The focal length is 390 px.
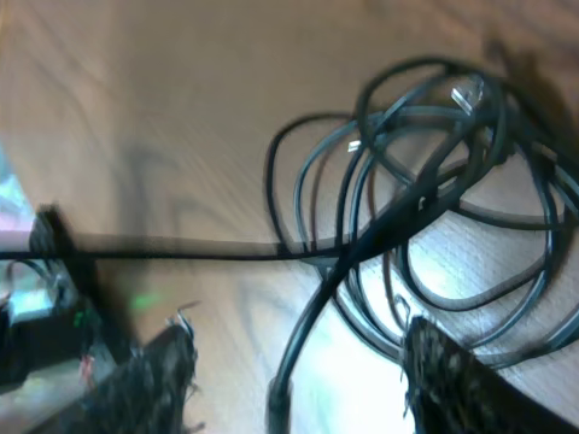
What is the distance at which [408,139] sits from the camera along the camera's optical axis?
225mm

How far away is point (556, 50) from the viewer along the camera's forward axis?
180mm

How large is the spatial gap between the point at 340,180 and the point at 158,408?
196 millimetres

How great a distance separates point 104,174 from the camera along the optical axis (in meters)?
0.45

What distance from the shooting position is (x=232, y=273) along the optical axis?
322 millimetres

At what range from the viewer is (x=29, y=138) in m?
0.61

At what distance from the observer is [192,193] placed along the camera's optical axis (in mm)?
351

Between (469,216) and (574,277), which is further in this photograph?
(469,216)

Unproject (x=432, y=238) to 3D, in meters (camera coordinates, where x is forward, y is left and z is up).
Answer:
(0.219, -0.080, -0.012)

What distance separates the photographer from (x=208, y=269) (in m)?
0.34

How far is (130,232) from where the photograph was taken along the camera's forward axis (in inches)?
16.52

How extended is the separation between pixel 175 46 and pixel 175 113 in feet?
0.21

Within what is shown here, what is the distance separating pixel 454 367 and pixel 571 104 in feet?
0.55

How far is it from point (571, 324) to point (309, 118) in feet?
0.62

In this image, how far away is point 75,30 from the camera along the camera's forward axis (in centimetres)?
49.4

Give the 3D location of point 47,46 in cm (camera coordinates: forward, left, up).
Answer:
(55.2, 34.6, 24.5)

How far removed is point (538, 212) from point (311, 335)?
0.520 feet

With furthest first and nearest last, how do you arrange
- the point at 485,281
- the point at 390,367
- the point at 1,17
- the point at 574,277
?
1. the point at 1,17
2. the point at 390,367
3. the point at 485,281
4. the point at 574,277

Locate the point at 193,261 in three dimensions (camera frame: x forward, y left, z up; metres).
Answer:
(0.353, 0.086, -0.040)

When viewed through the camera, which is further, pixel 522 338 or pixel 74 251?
pixel 74 251

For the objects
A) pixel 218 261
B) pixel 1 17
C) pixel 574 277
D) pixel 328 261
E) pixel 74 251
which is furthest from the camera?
pixel 1 17

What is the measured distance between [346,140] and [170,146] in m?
0.19

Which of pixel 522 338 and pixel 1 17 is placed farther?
pixel 1 17
